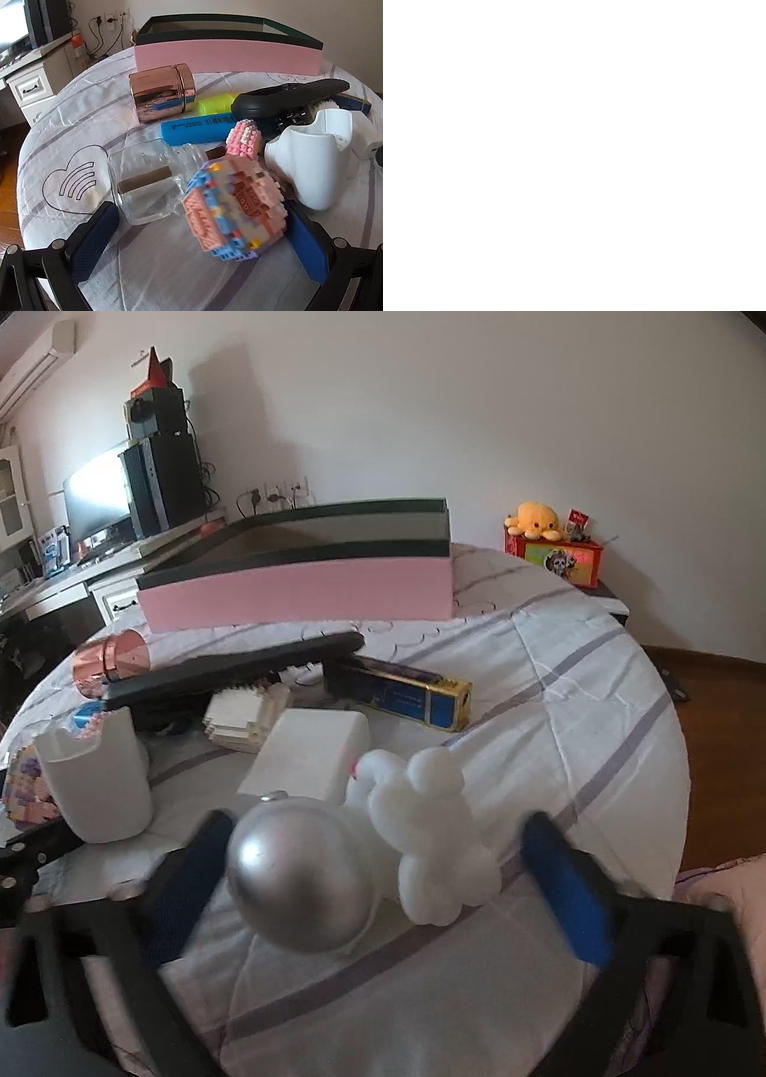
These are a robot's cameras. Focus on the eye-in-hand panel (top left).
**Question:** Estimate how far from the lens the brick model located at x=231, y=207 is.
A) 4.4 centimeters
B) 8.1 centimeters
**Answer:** B) 8.1 centimeters

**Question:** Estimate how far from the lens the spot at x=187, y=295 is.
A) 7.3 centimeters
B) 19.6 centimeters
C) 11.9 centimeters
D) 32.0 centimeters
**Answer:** A) 7.3 centimeters

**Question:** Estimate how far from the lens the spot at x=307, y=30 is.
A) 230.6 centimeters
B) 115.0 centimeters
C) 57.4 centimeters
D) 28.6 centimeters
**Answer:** B) 115.0 centimeters

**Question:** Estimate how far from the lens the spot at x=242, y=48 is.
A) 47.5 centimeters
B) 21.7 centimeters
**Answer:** B) 21.7 centimeters

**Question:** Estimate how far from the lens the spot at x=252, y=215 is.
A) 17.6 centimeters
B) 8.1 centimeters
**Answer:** B) 8.1 centimeters

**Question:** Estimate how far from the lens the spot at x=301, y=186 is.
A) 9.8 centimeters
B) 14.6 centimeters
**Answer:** A) 9.8 centimeters

